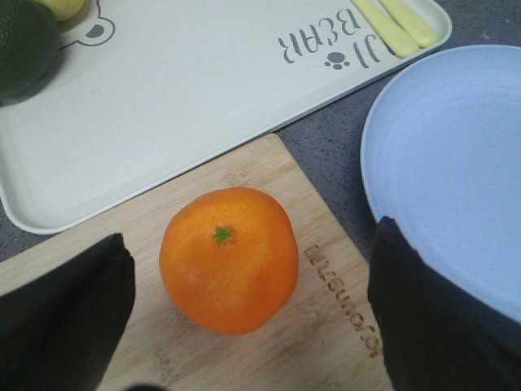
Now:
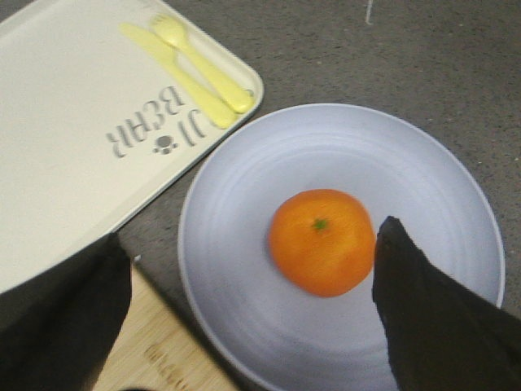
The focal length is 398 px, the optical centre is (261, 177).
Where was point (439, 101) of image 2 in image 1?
out of view
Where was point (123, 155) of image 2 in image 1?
[292, 61]
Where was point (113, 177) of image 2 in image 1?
[280, 79]
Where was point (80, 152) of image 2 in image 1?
[247, 49]
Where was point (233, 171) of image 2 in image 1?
[415, 99]
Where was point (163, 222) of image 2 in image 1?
[325, 134]
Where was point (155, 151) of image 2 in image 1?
[326, 64]
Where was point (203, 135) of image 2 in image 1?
[378, 60]
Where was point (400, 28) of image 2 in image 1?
out of view
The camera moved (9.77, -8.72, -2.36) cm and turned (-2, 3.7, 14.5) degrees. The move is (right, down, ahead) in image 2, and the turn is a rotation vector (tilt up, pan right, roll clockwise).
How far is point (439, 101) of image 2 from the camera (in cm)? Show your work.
Match in image 1: out of view, so can't triangulate
Depth ≈ 35.9 cm
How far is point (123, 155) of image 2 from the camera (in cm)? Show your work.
Match in image 1: (292, 61)
Lens distortion: small
Corrected for the turn = (292, 61) rotated by (2, -3.7, -14.5) degrees = (235, 45)
Shift in x = 235 - 123 = 112 px
Pixels from centre = 235 - 261 = -26 px
Depth = (focal length · move right - pixels from centre · move ahead) / shift = (398 · 9.77 - (-26) · (-2.36)) / 112 = (3888.46 - 61.36) / 112 = 3827.1 / 112 = 34.2 cm
